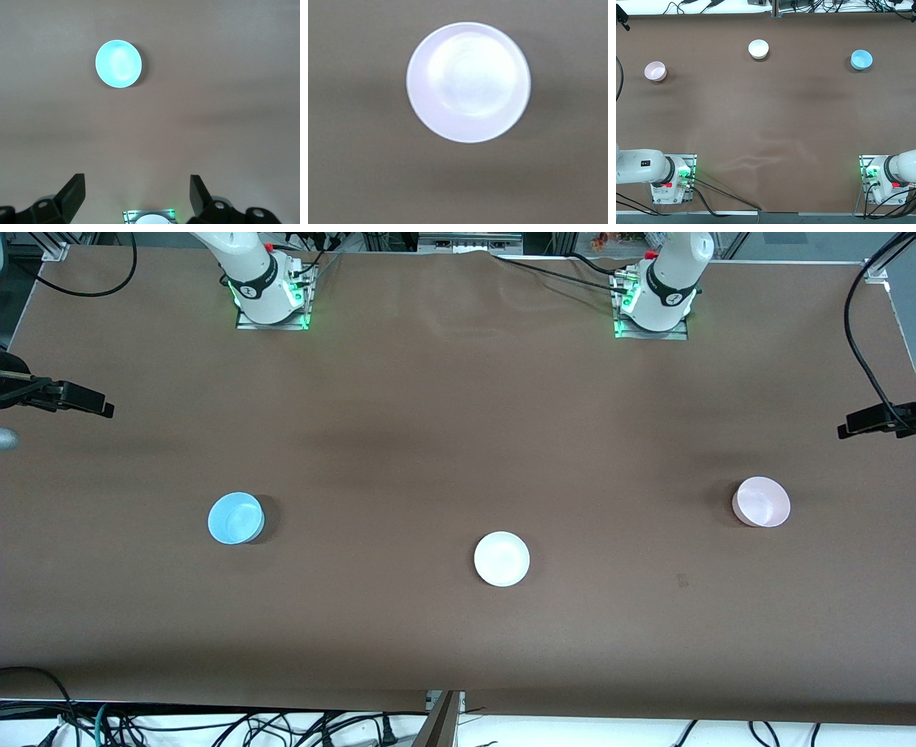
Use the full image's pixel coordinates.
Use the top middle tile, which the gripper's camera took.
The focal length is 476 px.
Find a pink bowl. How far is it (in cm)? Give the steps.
Location: (469, 82)
Opposite edges: (406, 82), (531, 82)
Apparent size = 531 - 406 = 125 px
Actual size ≈ 12.4 cm
Distance from the camera = focal length × actual size / apparent size = 476 × 12.4 / 125 = 47.2 cm
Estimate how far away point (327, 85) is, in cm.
50.7
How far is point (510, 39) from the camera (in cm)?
49.7
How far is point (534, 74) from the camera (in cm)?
50.7
